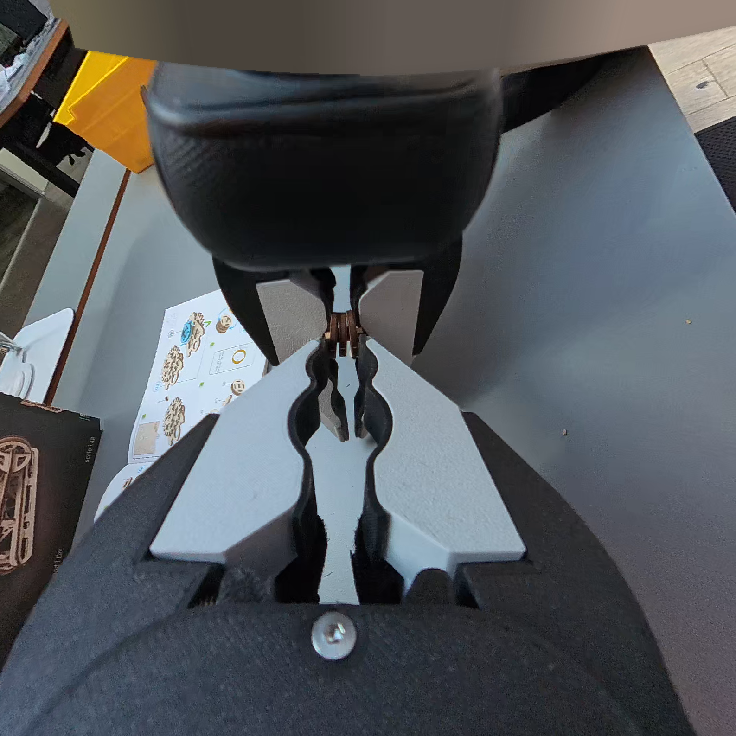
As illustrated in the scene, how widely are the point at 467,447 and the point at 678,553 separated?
0.118m

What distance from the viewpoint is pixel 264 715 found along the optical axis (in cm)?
4.2

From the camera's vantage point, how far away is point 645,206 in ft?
0.646

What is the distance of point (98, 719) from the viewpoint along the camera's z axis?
0.040 m

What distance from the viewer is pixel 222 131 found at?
0.040 m

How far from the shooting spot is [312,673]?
46 mm

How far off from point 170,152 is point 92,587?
65 mm

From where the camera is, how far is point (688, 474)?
5.92 inches

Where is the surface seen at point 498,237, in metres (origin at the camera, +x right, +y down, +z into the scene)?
(0.075, -0.077, 0.227)

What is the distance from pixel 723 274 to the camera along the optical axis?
6.74 inches

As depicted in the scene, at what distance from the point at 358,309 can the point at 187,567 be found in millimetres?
106

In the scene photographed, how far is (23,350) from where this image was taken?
475mm

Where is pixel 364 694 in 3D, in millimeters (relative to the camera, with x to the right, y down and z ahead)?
(-1, 39, 44)

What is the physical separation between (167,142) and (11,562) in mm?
364

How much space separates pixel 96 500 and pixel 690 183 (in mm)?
449

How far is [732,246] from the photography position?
174mm

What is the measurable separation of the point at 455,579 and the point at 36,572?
1.187ft

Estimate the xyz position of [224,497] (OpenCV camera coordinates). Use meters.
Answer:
(-0.029, 0.026, 0.072)

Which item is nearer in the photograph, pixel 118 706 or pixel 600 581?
pixel 118 706
